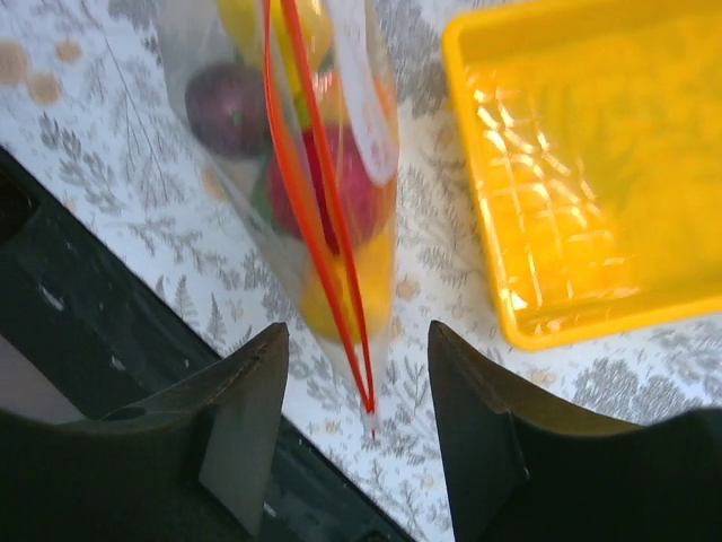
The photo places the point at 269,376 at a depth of 115mm.
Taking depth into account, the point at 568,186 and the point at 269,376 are 341mm apart.
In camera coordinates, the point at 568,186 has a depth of 373mm.
